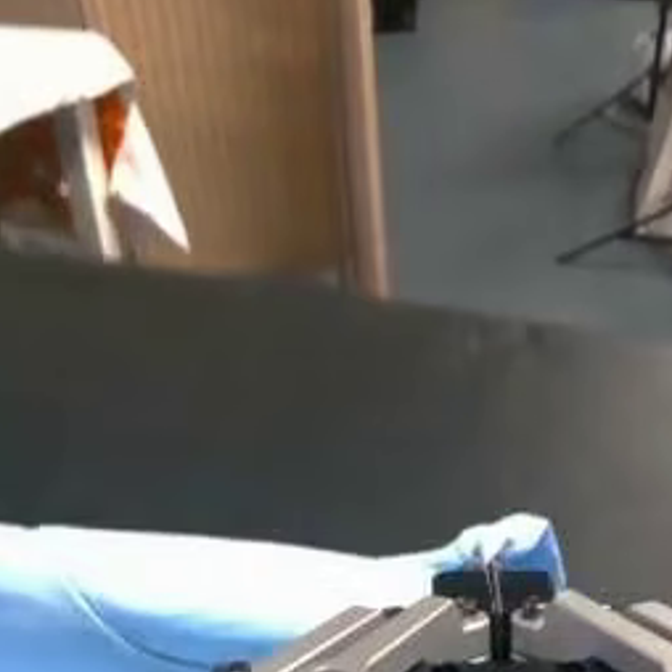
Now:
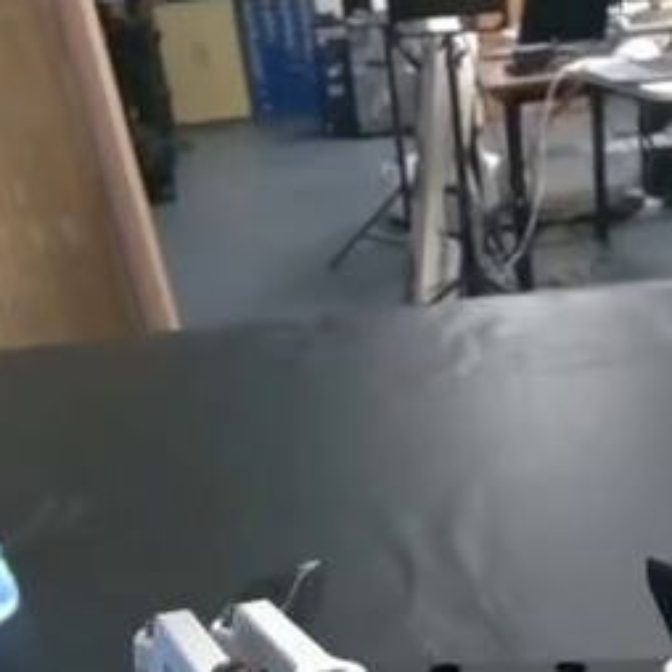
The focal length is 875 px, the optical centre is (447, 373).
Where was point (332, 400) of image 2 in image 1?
[520, 496]
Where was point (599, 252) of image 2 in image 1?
out of view
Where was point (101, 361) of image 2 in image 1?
[253, 322]
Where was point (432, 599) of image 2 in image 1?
out of view
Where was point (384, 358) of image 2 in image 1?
[606, 436]
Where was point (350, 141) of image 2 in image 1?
out of view
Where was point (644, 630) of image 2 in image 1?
out of view
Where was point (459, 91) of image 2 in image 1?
out of view
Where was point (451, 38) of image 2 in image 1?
out of view
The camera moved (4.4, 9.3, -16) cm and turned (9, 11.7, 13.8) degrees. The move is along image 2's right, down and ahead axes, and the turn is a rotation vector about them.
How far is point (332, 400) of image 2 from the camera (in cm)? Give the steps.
Same point in image 1: (520, 496)
Lens distortion: small
With the camera's turn undone = (520, 496) rotated by (-9, -11.7, -13.8) degrees = (387, 640)
Parallax in y = 640 − 400 = 240 px
Pixels from centre = 640 − 373 = 267 px
Depth = (focal length × move down − pixels from centre × move ahead) / parallax = (875 × 9.3 − 267 × (-16)) / 240 = (8137.5 − (-4272)) / 240 = 12409.5 / 240 = 51.7 cm
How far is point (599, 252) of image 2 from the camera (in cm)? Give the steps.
Same point in image 1: out of view, so can't triangulate
Depth ≈ 329.7 cm
